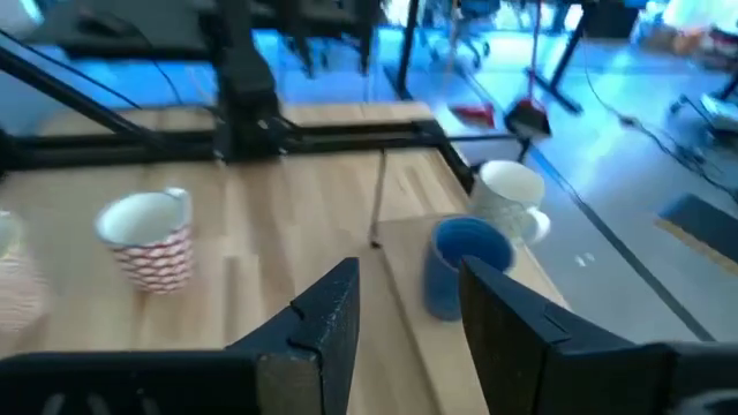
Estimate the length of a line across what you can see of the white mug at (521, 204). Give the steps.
Real span ≈ 9.8 cm
Opposite edges: (478, 176), (549, 223)
Span in the image = √((549 - 478)² + (223 - 176)²) = 85 px
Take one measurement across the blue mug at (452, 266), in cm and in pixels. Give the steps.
Real span ≈ 10.7 cm
Opposite edges: (424, 296), (491, 226)
Span in the image = √((491 - 424)² + (296 - 226)²) = 97 px
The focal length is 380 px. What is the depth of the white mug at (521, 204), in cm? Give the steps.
Depth = focal length × real span / span in the image = 380 × 9.8 / 85 = 43.8 cm
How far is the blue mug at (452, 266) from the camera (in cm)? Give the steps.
Depth = focal length × real span / span in the image = 380 × 10.7 / 97 = 41.9 cm
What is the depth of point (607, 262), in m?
1.73
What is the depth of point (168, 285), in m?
0.45
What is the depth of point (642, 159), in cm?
247.6
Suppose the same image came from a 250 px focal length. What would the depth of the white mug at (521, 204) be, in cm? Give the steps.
Depth = focal length × real span / span in the image = 250 × 9.8 / 85 = 28.8 cm
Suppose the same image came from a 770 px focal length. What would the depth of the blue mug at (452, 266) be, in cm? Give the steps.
Depth = focal length × real span / span in the image = 770 × 10.7 / 97 = 84.9 cm
